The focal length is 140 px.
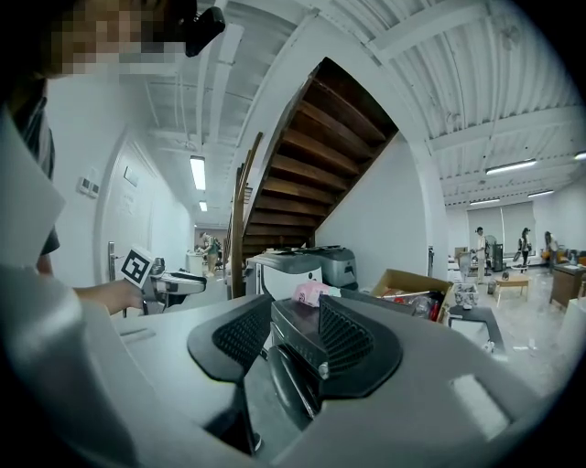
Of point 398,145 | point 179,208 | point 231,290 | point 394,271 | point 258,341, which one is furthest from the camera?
point 179,208

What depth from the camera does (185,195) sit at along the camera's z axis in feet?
10.276

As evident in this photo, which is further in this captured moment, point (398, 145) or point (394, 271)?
point (398, 145)

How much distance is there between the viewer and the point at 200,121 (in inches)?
36.01

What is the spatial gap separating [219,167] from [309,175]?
5.933 feet

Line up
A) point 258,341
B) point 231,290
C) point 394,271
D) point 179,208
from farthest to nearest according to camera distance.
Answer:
1. point 179,208
2. point 231,290
3. point 394,271
4. point 258,341

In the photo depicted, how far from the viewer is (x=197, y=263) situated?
3.815 meters

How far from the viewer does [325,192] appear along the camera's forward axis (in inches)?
73.97

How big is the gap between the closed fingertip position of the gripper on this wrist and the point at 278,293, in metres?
0.965

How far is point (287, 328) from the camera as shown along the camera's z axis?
523 mm

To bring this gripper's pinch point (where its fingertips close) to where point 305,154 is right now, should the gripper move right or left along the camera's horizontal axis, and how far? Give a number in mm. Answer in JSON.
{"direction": "right", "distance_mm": 112}

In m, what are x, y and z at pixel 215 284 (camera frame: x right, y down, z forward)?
(-2.092, 1.485, 3.203)

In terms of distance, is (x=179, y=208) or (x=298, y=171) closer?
(x=298, y=171)

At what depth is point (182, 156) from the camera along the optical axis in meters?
1.766

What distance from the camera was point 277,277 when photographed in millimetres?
986

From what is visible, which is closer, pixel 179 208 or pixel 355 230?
pixel 355 230

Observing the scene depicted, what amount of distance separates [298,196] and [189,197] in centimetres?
366.4

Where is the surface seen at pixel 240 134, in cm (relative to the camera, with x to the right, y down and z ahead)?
(-59.3, -101.8, 127.3)

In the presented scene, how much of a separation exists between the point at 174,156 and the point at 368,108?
2.852m

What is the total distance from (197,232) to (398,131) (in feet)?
20.882

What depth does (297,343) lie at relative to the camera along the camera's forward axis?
1.497 ft

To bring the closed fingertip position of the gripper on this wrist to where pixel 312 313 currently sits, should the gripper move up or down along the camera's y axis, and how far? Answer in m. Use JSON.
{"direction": "down", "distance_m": 0.358}

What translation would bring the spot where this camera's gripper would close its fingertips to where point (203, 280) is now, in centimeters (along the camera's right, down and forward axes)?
(-21.6, 7.3, 18.3)

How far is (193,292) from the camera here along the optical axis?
0.803ft

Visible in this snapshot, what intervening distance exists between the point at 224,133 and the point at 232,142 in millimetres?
143

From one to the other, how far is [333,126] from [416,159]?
1033 mm

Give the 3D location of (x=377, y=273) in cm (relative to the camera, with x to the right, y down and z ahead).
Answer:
(102.1, 56.1, 151.7)
